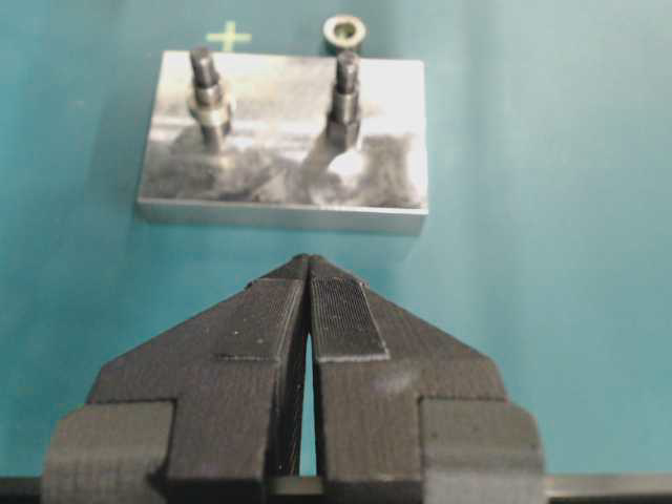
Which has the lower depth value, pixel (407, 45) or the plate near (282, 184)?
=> the plate near (282, 184)
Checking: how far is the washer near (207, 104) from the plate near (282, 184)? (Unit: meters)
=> roughly 0.056 m
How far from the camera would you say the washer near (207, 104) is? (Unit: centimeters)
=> roughly 34.3 cm
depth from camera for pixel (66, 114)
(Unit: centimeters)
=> roughly 39.9 cm
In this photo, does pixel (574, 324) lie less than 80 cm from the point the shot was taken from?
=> yes
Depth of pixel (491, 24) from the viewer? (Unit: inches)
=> roughly 17.2 in
